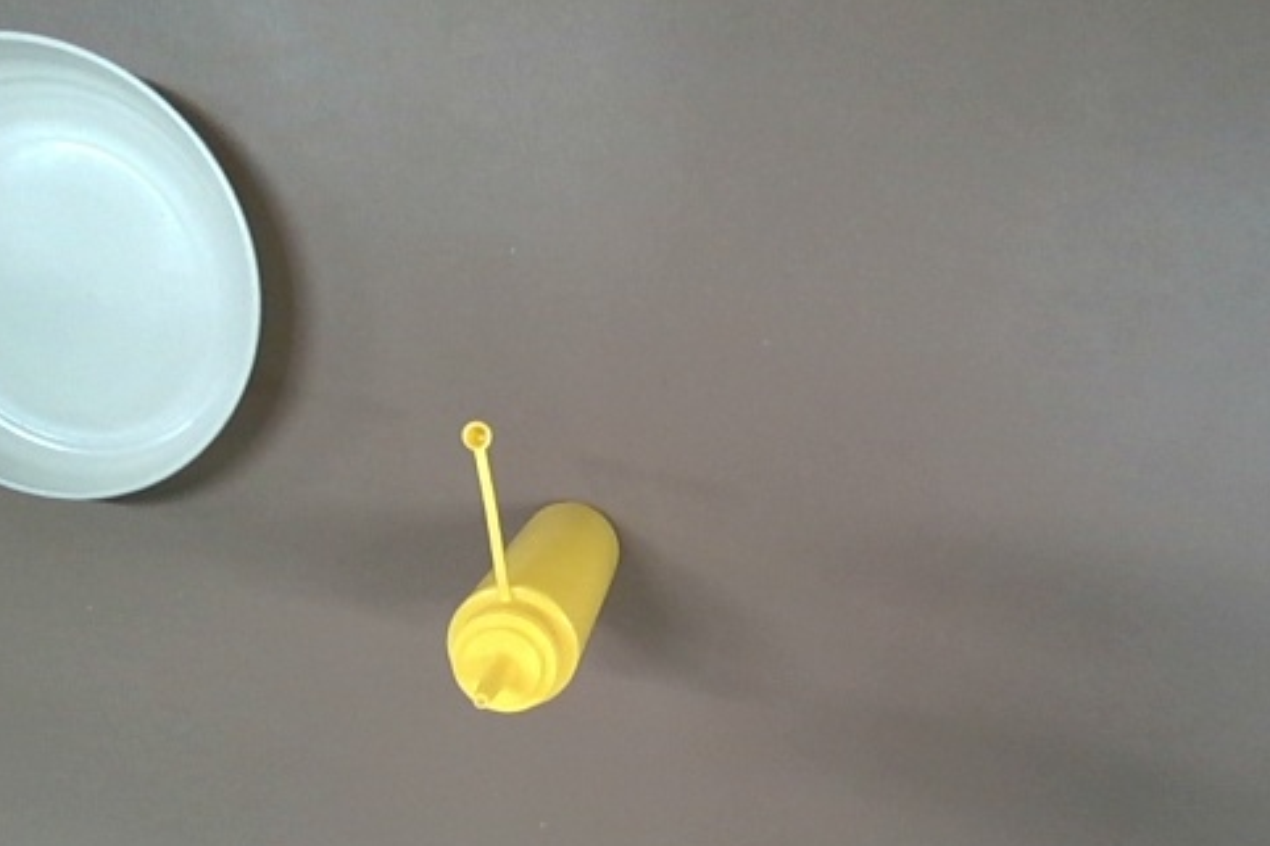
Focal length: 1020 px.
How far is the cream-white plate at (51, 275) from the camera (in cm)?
44.5
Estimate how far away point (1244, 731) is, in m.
0.514
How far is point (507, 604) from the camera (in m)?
0.359
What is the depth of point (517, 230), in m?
0.459
